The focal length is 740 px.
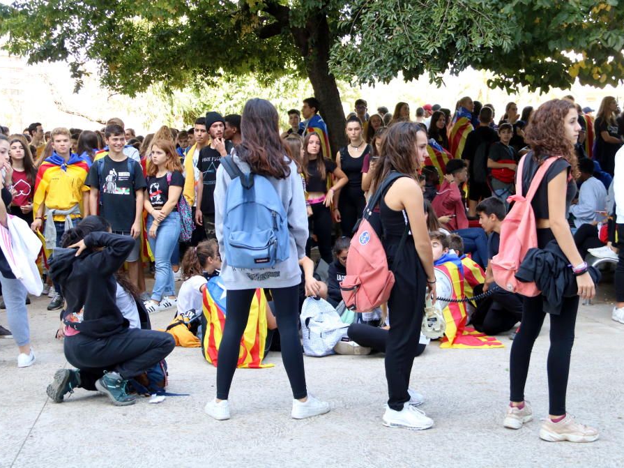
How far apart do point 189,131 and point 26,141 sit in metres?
3.44

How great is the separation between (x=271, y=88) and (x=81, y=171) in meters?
17.4

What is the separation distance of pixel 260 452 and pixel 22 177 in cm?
533

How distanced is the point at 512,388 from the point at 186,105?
24902 mm

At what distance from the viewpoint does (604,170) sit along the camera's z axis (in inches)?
425

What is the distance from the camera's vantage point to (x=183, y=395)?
4955 millimetres

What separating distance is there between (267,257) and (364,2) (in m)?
4.83

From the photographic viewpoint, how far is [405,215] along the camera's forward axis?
404cm

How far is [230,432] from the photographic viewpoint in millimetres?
4250

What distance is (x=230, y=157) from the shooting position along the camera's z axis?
4.26 meters

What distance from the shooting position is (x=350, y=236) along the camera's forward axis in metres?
8.20

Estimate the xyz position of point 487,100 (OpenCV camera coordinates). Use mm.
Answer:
(7315, -5544, 30621)

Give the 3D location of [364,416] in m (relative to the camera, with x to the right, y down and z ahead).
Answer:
(0.32, 1.11, 4.46)

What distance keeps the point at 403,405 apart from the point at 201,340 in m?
2.27

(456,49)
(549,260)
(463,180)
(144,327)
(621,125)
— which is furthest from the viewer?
(621,125)

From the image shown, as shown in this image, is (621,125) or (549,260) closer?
(549,260)

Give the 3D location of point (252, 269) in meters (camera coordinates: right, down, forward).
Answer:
(-0.34, 0.20, 4.16)

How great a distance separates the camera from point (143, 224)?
829cm

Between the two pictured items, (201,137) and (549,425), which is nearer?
(549,425)

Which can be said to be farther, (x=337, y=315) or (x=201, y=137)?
(x=201, y=137)

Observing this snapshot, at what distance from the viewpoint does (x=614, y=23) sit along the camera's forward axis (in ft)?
24.3

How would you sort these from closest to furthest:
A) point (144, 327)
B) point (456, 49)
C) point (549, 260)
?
point (549, 260)
point (144, 327)
point (456, 49)

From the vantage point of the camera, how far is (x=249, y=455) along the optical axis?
392cm
